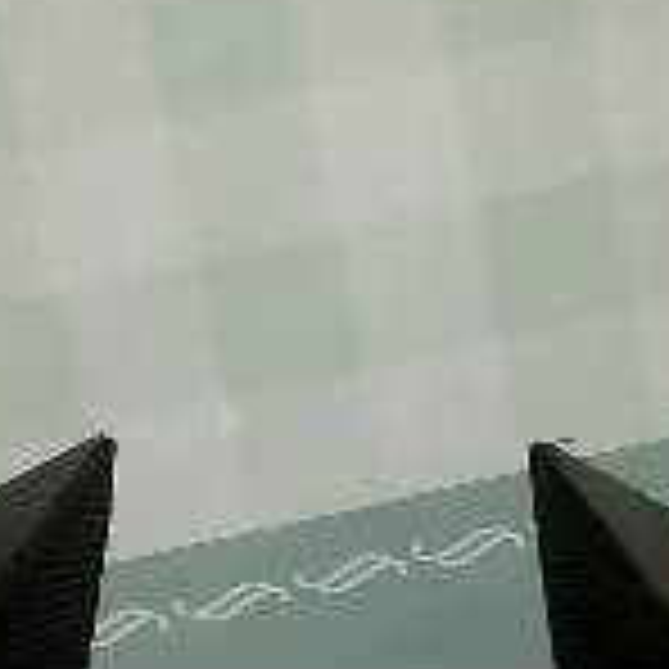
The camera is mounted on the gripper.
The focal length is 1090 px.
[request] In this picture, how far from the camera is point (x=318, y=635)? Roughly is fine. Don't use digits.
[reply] three hundred fourteen millimetres
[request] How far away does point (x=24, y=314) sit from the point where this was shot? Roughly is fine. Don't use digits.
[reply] two hundred ninety-six millimetres
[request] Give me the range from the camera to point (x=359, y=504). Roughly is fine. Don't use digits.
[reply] three hundred nine millimetres
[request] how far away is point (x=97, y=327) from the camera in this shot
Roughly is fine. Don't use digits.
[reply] two hundred ninety-eight millimetres
